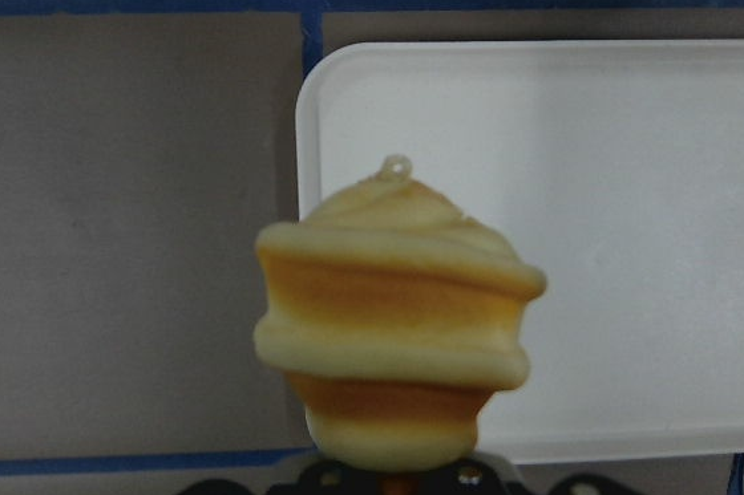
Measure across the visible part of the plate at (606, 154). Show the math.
Physical span ≈ 22.2 cm
Edges: (527, 43), (530, 462)
Span in pixels = √((530 − 527)² + (462 − 43)²) = 419 px
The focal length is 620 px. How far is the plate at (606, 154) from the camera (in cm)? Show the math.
Distance from the camera = focal length × physical span / span in pixels = 620 × 22.2 / 419 = 32.8 cm
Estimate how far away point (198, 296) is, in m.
0.32
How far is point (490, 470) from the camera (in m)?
0.12
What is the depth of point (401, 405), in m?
0.12
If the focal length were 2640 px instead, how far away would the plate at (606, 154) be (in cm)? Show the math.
Distance from the camera = focal length × physical span / span in pixels = 2640 × 22.2 / 419 = 139.9 cm
